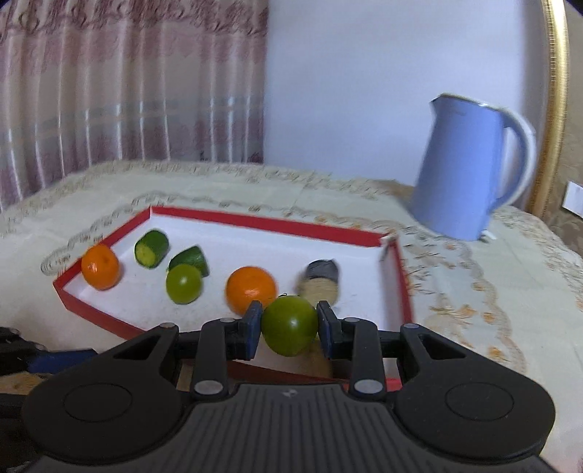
Along the optical axis, what's the offset from the spot at <353, 269> to the curtain at <108, 91>? Report lengths in centimetres. Number only. -> 40.8
Estimate how far from the lens the white-floored tray at <254, 221> is. Report lengths in centimetres. Number only. -> 32.1
Depth-wise, which is further back, the spot at <195, 158> or the green round fruit at <290, 327>? -> spot at <195, 158>
what is distance of the spot at <102, 338> to the camera
Report lengths in centimetres. Number only. -> 18.3
